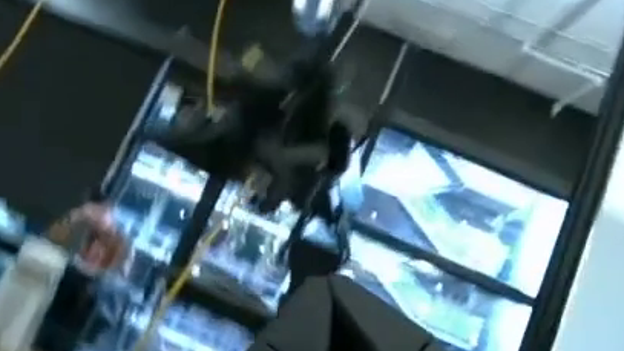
**Question:** Estimate the distance between the camera and the point at column 126, row 141. In m, please.
**Answer:** approx. 3.31 metres

**Question:** what is distance of the point at column 442, row 201 to the camera
In m, please.
**Answer:** approx. 3.61 metres

**Question:** Determine the distance from the point at column 126, row 141 to the point at column 442, row 201. In m, please.
**Answer:** approx. 2.24 metres

**Question:** If I'm looking through this camera, how far away is the point at column 417, row 247 in m?
**Answer:** approx. 3.53 metres

